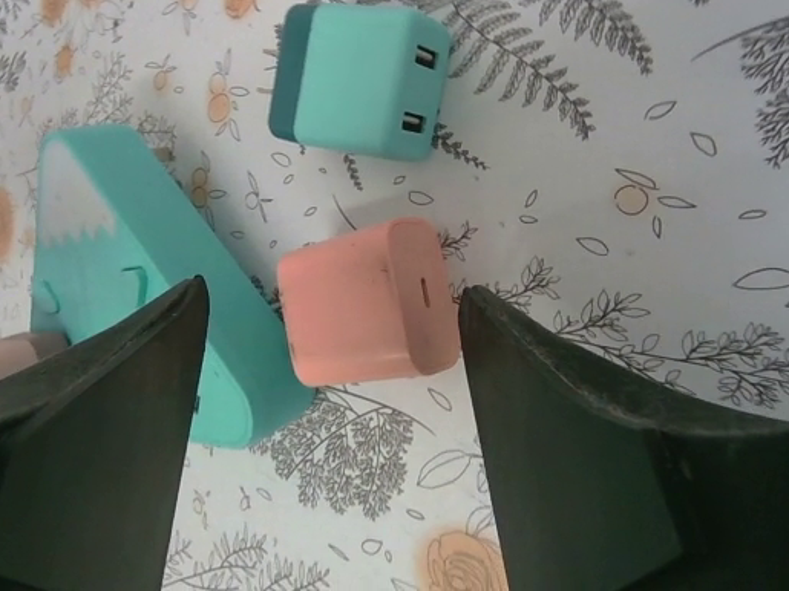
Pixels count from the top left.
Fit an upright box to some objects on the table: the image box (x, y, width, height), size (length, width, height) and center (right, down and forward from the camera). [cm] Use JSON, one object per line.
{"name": "teal plastic cube", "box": [270, 5, 180, 156], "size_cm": [4.3, 3.9, 2.8], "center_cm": [-0.9, -6.1, 17.0]}

